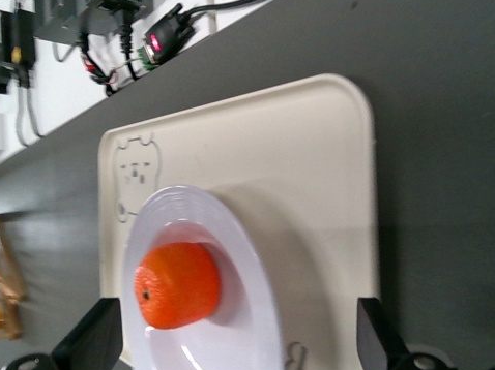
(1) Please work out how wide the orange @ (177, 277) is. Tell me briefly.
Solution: The estimated width of the orange @ (177, 277) is 6.5 centimetres.
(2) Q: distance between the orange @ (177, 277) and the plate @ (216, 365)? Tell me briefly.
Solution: The straight-line distance between the orange @ (177, 277) and the plate @ (216, 365) is 10.0 centimetres.
